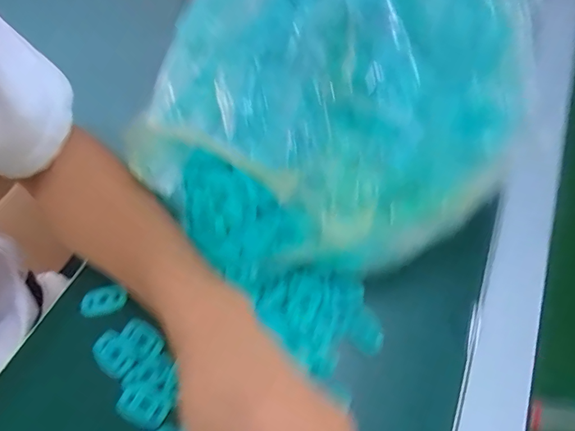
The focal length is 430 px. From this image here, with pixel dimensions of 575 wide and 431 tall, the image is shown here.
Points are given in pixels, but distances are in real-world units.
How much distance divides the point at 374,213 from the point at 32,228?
22.25 inches

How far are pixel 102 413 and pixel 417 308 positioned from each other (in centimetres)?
32.3

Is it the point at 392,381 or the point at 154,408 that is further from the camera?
the point at 392,381

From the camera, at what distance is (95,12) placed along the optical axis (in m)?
1.620

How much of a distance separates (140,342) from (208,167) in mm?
141

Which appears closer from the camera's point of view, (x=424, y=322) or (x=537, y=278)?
(x=537, y=278)

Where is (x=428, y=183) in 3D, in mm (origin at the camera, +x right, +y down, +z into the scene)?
(93, -21, 287)

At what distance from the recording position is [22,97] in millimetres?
291

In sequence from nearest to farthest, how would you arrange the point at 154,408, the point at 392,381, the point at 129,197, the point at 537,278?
the point at 154,408 → the point at 129,197 → the point at 537,278 → the point at 392,381

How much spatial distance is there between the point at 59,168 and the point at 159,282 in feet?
0.483

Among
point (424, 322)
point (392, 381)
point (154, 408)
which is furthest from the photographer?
point (392, 381)

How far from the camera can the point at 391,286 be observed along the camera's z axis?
1.439ft

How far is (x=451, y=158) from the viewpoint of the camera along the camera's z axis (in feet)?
0.935

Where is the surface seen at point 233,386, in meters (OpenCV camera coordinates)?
(-0.027, 0.085, 0.216)

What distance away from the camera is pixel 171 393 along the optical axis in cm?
28.9

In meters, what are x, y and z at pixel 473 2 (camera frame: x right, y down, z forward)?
(0.131, -0.151, 0.307)

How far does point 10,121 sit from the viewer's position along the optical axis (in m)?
0.287

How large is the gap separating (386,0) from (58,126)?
0.859 ft

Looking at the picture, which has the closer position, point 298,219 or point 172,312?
point 172,312

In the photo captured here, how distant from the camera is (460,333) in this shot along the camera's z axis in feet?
1.364

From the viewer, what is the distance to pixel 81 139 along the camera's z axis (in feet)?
1.126

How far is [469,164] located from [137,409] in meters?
0.269

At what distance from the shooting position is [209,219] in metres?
0.338
